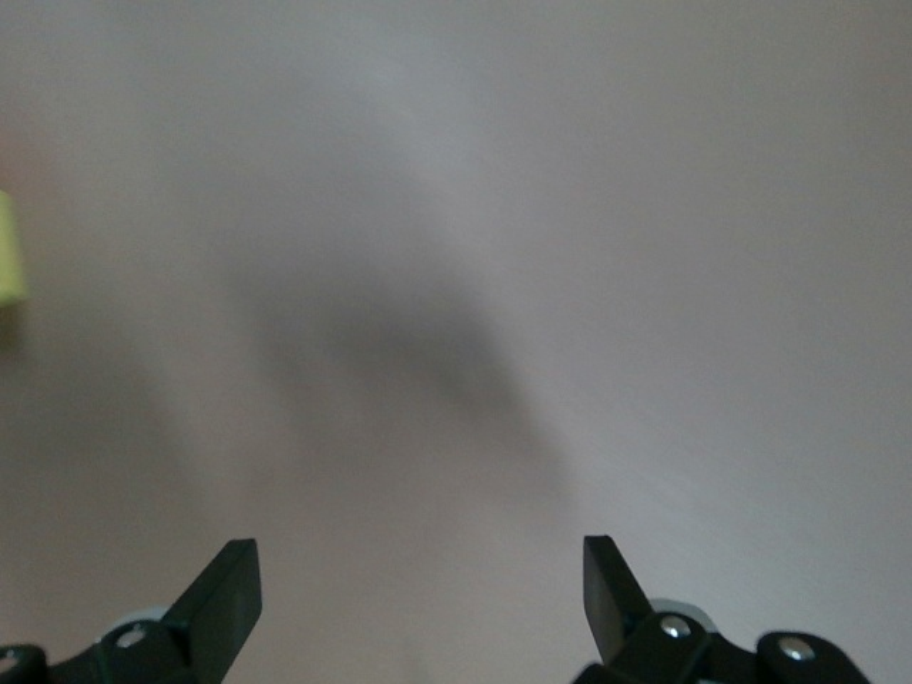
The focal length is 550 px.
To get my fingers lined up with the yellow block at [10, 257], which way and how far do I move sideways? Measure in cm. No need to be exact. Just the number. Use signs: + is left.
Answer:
24
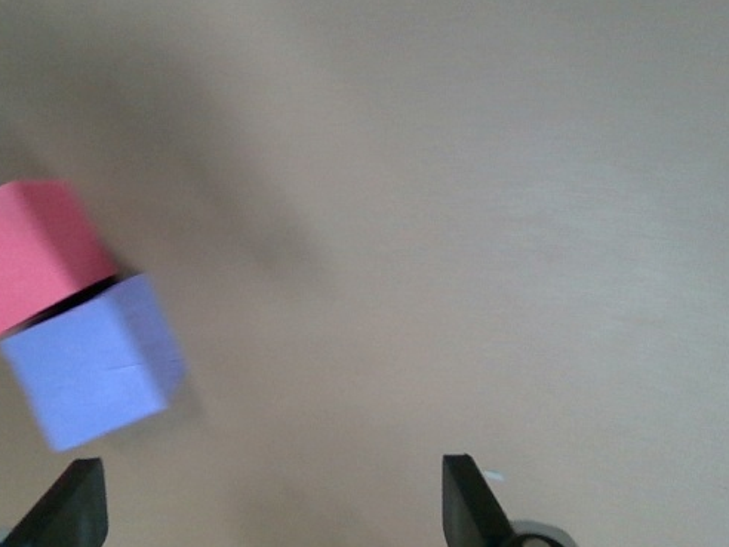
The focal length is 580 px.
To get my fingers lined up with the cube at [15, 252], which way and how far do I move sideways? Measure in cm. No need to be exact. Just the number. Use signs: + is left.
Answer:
13
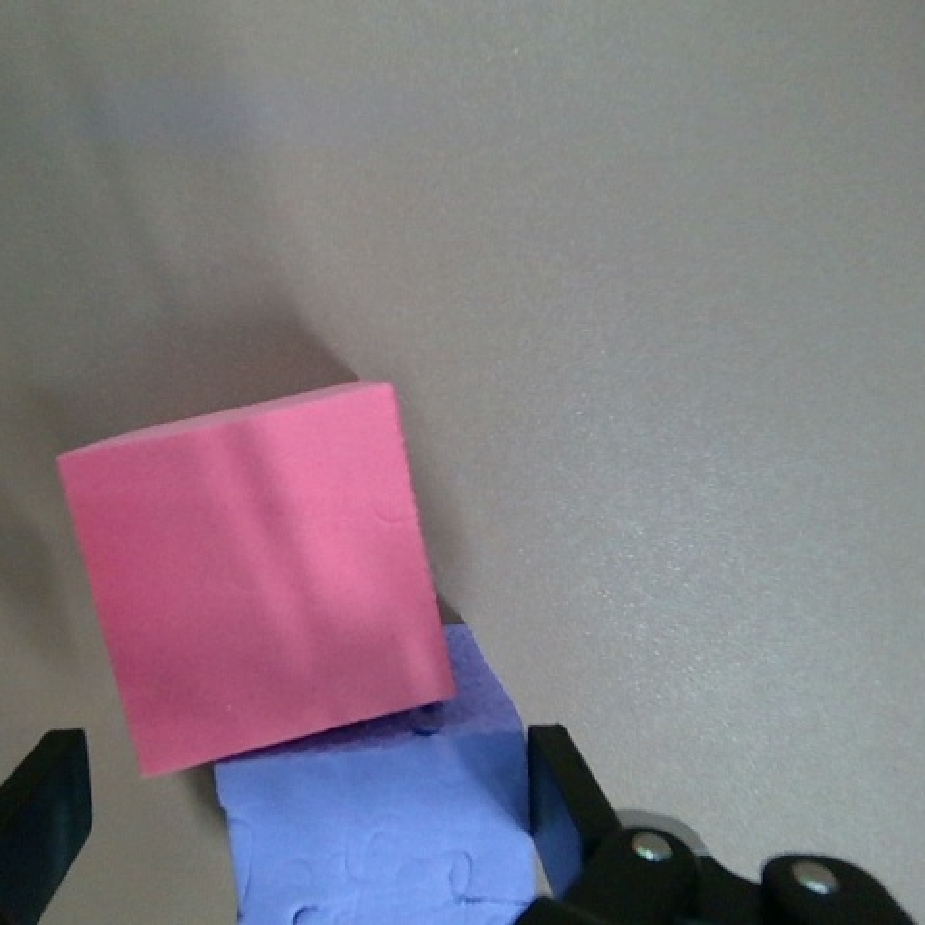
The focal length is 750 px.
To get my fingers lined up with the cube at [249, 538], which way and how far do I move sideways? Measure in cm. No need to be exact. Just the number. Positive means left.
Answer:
1
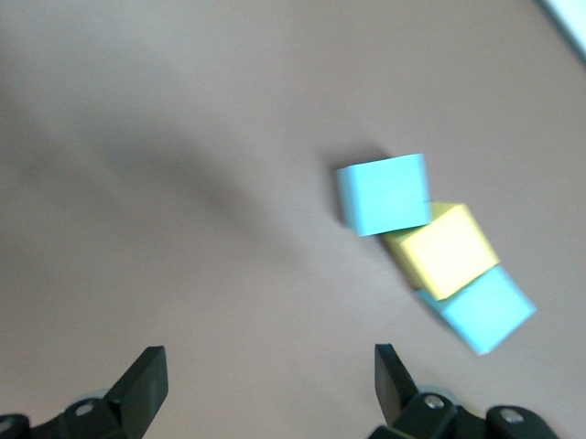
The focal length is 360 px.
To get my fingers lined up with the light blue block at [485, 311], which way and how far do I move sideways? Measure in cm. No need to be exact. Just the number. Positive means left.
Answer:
-18
